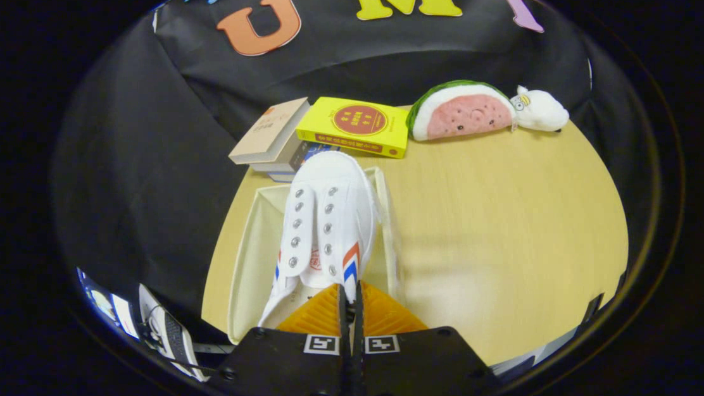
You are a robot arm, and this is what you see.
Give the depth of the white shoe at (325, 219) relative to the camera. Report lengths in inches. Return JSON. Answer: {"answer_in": 6.1}
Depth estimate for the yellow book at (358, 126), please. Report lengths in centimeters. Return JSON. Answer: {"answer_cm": 44.9}
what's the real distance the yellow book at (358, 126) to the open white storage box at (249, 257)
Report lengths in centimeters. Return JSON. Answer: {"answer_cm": 38.2}
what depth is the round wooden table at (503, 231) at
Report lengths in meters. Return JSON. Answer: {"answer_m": 0.286}
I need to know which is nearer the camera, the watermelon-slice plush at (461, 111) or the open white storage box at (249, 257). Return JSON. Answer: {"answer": "open white storage box"}
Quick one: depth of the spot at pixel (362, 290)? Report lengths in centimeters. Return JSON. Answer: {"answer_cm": 12.5}
